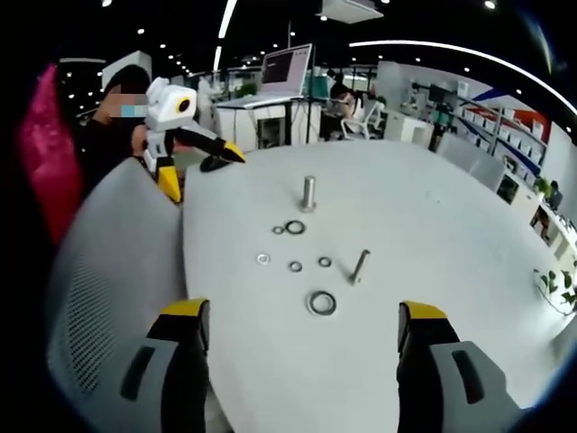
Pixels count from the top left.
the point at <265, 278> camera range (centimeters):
24.1
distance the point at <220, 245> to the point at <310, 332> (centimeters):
18.6
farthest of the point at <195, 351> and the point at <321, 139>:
point at <321, 139>
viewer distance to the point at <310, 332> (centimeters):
18.5
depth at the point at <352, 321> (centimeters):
19.4
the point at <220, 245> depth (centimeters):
28.2
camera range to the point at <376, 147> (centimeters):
73.1
